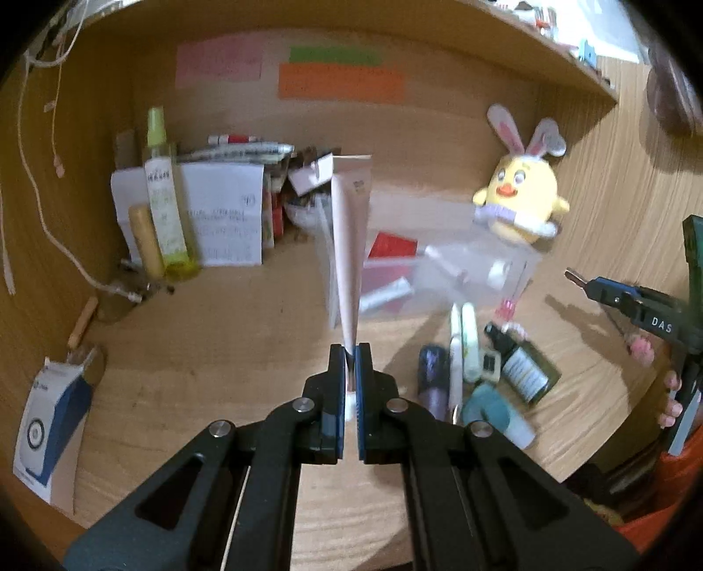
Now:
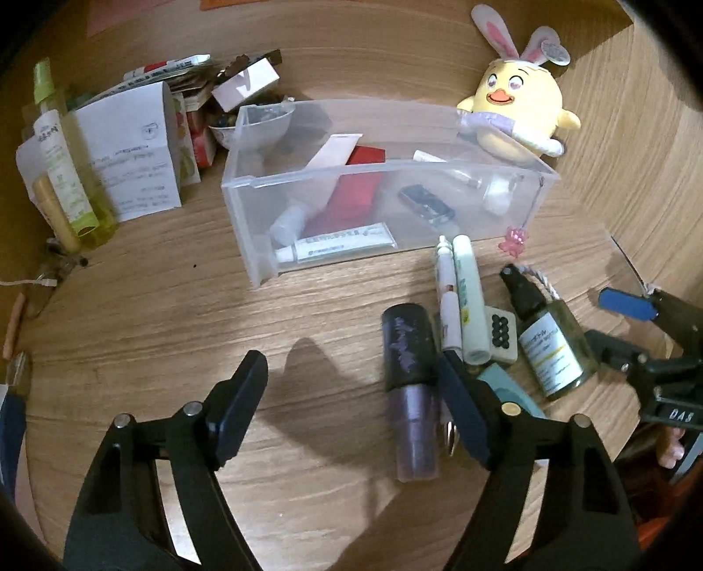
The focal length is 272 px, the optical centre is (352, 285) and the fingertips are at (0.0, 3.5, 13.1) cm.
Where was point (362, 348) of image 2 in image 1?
[400, 371]
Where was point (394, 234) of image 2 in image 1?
[423, 301]
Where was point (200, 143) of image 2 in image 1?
[277, 217]
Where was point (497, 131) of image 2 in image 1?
[502, 221]
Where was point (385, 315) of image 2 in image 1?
[417, 349]
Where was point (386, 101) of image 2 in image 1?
[422, 200]
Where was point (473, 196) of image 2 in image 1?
[478, 276]
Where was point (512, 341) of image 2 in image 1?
[497, 369]
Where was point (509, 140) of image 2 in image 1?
[511, 229]
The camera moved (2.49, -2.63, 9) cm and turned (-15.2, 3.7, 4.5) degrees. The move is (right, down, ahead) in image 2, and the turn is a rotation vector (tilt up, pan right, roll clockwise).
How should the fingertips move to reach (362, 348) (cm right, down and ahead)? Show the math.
Match in image 1: (400, 371)
Lens distortion: small
With the camera's turn undone = (400, 371) rotated by (15.2, -3.7, -4.5) degrees = (384, 293)
Disparity in y = 293 - 348 = -55 px
Pixels from centre = 293 - 285 = 8 px
Depth = (focal length × move down - pixels from centre × move ahead) / disparity = (272 × (-2.63) - 8 × 9) / (-55) = (-715.36 - 72) / (-55) = -787.36 / (-55) = 14.3 cm
Right of the camera = (x - centre x) × depth / focal length = (362 - 352) × 14.3 / 272 = 0.5 cm
Down from the camera = (y - centre y) × depth / focal length = (348 - 285) × 14.3 / 272 = 3.3 cm
From the fingertips = (right, down, depth) - fingertips = (0.5, 3.3, 14.3) - (0.0, 3.5, 13.1) = (0.5, -0.2, 1.2) cm
Would the fingertips close on that exact spot? maybe
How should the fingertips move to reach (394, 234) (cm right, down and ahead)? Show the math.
Match in image 1: (423, 301)
Lens distortion: too large to triangulate
Depth by eye ≈ 18.1 cm
Right of the camera = (x - centre x) × depth / focal length = (394 - 352) × 18.1 / 272 = 2.8 cm
Down from the camera = (y - centre y) × depth / focal length = (234 - 285) × 18.1 / 272 = -3.4 cm
From the fingertips = (right, down, depth) - fingertips = (2.8, -3.4, 18.1) - (0.0, 3.5, 13.1) = (2.8, -6.9, 5.0) cm
Would the fingertips close on that exact spot? no
